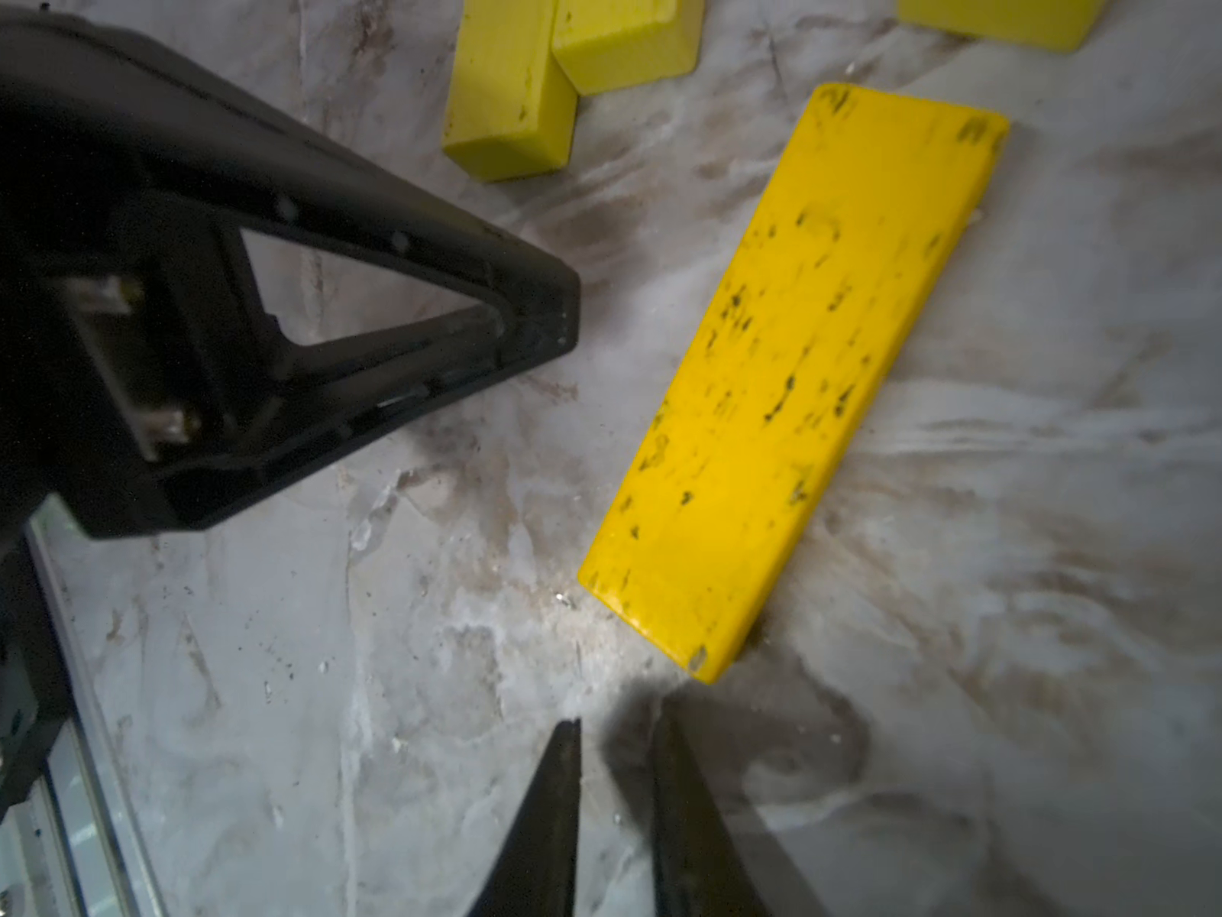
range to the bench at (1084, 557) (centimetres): 7
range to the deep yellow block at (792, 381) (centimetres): 8
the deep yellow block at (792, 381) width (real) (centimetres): 3
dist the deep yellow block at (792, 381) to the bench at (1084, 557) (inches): 2
